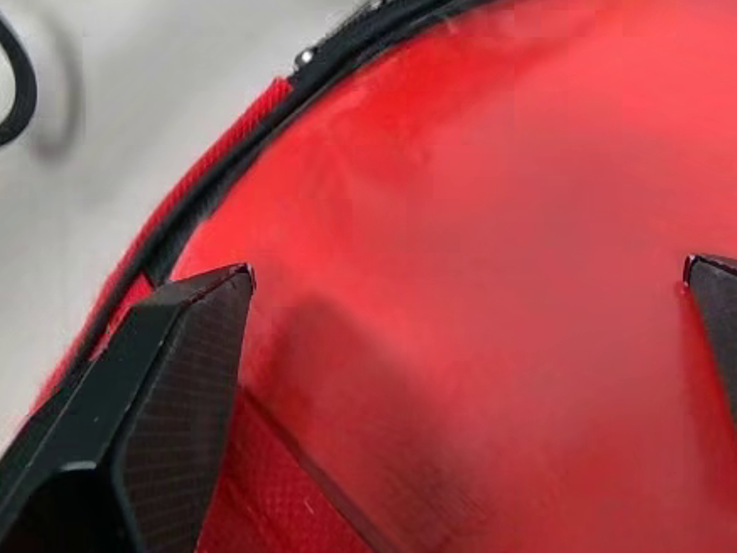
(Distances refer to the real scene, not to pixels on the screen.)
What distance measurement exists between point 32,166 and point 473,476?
0.145 meters

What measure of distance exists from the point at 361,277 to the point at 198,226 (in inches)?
1.31

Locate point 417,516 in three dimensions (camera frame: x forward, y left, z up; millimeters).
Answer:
(94, -7, -33)

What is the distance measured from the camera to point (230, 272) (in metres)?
0.096

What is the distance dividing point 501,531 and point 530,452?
11mm

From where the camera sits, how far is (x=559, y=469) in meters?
0.094

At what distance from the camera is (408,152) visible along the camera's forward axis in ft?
0.416

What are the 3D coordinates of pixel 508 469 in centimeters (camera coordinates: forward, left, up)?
(9.5, -2.0, -2.7)

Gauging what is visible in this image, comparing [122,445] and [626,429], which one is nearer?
[122,445]

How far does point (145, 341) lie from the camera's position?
0.074 m

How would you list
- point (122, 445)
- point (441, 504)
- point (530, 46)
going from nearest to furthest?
1. point (122, 445)
2. point (441, 504)
3. point (530, 46)

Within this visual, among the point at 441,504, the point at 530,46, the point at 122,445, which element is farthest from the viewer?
the point at 530,46

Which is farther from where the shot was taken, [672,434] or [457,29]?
[457,29]

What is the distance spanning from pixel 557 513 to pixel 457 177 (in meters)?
0.058

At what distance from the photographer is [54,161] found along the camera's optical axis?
7.00 inches

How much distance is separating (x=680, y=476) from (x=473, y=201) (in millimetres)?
54

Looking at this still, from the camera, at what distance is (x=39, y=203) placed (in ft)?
0.559

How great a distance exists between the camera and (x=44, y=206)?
0.170 meters

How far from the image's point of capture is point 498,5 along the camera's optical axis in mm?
140

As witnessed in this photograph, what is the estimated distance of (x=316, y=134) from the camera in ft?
0.428

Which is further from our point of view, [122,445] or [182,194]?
[182,194]

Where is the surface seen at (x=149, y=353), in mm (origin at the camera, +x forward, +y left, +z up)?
(72, 23, -8)

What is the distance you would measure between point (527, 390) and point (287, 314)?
4.2 cm
